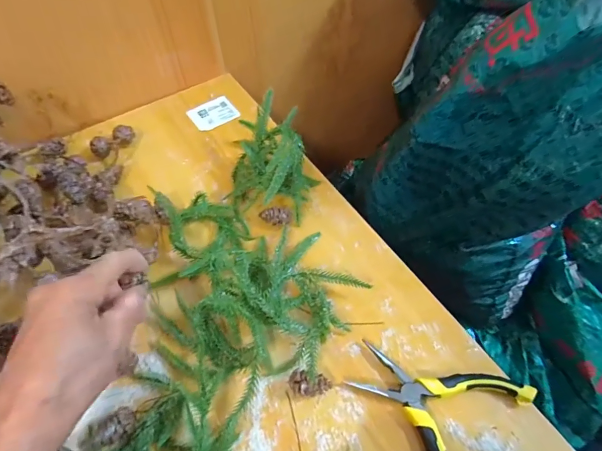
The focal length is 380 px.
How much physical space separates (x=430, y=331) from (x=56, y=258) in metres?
0.343

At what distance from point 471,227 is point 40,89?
57.0cm

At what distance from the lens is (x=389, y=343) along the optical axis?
1.136ft

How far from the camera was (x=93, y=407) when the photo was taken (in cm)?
31.3

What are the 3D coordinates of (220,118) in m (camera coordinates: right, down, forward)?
(-0.109, -0.146, 0.510)

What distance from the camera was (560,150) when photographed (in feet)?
1.288

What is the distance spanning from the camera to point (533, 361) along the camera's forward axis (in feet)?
2.013

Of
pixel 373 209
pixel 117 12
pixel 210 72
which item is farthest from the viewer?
pixel 373 209

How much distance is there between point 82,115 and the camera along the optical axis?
493mm

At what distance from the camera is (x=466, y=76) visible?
13.32 inches

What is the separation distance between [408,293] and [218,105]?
0.357 meters

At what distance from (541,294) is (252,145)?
532 mm

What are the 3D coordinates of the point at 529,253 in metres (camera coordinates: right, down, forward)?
(0.347, 0.042, 0.570)

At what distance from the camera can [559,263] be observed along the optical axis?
59.3cm

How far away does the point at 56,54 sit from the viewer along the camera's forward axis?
433 mm

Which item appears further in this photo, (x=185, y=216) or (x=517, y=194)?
(x=517, y=194)

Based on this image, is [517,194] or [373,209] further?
[373,209]

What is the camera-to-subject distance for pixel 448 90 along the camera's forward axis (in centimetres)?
37.0

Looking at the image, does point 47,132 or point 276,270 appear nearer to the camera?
point 276,270

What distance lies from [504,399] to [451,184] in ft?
0.908

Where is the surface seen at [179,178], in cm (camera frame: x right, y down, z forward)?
(-14.5, -5.7, 45.0)

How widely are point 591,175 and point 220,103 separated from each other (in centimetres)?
45.5

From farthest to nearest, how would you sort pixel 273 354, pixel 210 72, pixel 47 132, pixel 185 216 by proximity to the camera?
pixel 210 72 > pixel 47 132 > pixel 185 216 > pixel 273 354
